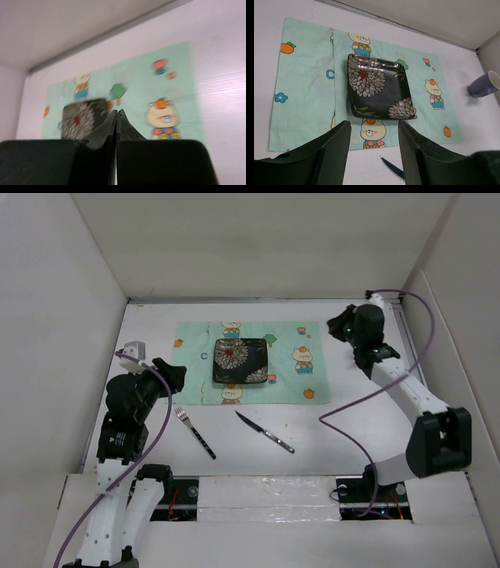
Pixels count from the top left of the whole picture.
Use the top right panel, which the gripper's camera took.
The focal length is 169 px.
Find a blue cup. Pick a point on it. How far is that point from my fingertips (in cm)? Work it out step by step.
Where the fingertips would meet: pixel (373, 123), depth ≈ 14.9 cm
Blue cup: pixel (485, 84), depth ≈ 62.8 cm
Ahead = object depth - fingertip depth = 62.8 - 14.9 = 47.9 cm
Right of the fingertips ≈ 40.2 cm
Down from the fingertips ≈ -9.3 cm
Distance = √(ahead² + right² + down²) = √(47.9² + 40.2² + (-9.3)²) = 63.2 cm
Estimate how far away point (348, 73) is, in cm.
44.0
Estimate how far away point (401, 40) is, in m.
0.64
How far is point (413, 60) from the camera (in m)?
0.62
